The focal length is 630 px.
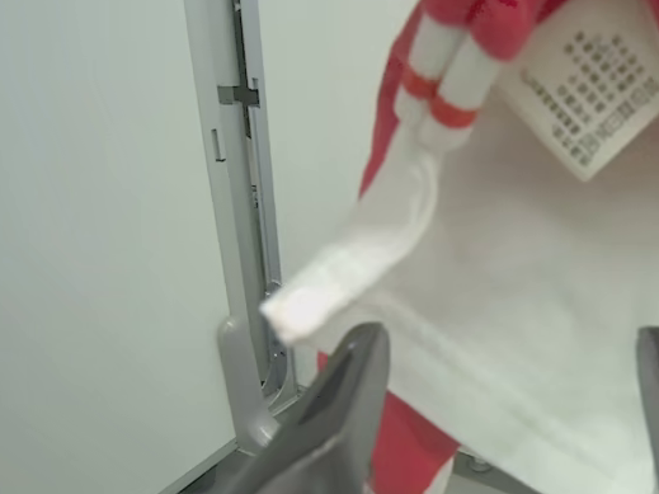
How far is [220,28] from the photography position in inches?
28.41

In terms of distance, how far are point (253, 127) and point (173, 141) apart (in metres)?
0.164

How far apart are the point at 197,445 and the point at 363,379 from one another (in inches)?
29.29

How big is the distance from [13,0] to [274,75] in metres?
0.296

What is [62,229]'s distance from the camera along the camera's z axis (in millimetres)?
617

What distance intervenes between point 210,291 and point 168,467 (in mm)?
209

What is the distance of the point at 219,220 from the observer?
74.9cm

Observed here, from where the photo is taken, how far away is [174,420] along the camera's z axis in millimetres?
754

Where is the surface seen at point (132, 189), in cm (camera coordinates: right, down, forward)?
(-18.1, -5.3, 66.1)

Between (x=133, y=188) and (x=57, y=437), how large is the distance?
24.4 cm

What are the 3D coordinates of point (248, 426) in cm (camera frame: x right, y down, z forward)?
(-9.8, 22.6, 81.5)

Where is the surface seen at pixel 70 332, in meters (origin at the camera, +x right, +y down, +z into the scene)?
(-0.231, 0.080, 0.640)

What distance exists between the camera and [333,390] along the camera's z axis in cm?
9.4

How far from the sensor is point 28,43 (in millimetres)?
566

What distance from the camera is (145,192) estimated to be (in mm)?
673

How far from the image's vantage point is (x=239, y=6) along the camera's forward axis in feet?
2.461

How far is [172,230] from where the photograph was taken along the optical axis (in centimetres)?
70.3
